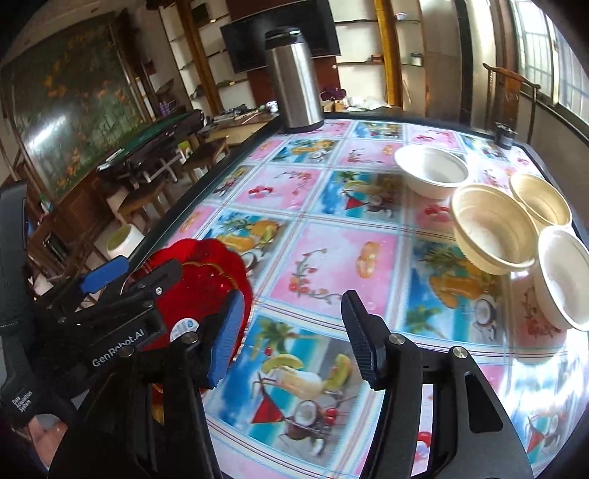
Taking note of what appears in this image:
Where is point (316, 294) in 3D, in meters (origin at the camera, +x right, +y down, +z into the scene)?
(0.026, 0.057, 0.237)

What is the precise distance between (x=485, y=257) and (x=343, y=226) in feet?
0.603

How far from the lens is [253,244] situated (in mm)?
309

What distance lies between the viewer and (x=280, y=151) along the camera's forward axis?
1.644ft

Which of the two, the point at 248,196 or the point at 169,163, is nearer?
the point at 248,196

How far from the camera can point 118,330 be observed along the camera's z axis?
7.7cm

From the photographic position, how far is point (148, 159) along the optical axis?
136.5 centimetres

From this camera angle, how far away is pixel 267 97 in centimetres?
229.0

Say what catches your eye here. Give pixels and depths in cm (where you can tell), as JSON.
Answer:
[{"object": "white bowl", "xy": [431, 170], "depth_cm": 32.4}, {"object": "stacked bowl", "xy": [490, 232]}]

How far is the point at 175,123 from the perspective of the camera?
148.3cm

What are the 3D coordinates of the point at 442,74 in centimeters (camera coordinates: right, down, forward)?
(138.5, -153.6, 130.8)

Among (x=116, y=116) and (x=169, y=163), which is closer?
(x=169, y=163)

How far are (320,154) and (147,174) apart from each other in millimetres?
1757

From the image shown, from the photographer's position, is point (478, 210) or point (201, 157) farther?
point (201, 157)

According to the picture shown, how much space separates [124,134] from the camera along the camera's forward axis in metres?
2.172

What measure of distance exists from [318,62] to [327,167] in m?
2.161

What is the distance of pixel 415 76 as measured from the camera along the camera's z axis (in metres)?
1.459

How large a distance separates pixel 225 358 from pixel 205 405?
0.157 metres
